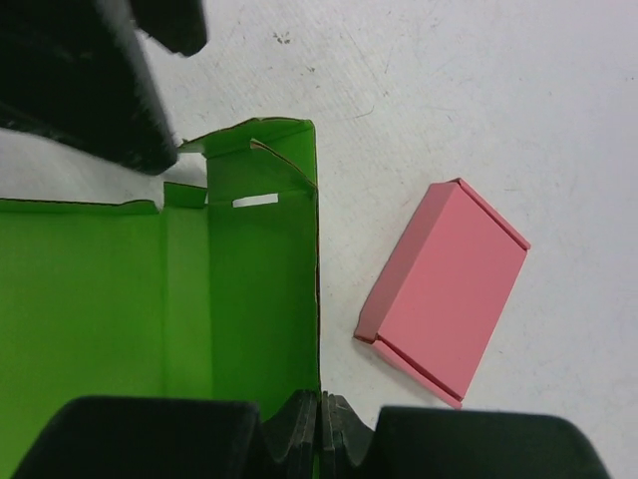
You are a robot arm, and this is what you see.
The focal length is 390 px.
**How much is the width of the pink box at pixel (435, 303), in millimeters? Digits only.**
80

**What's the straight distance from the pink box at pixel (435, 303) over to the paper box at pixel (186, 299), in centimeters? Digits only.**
14.0

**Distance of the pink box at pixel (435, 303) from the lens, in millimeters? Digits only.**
233

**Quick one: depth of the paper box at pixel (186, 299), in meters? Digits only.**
0.187

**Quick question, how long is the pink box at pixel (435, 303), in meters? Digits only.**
0.116

